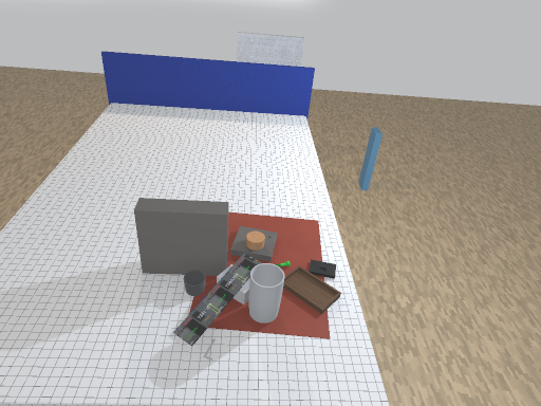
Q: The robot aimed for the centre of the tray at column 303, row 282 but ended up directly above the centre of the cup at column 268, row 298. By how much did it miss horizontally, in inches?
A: 6 inches
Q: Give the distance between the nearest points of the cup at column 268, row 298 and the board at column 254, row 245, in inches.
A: 6 inches
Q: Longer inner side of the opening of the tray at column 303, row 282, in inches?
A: 5 inches
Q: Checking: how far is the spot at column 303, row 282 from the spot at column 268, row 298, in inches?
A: 7 inches
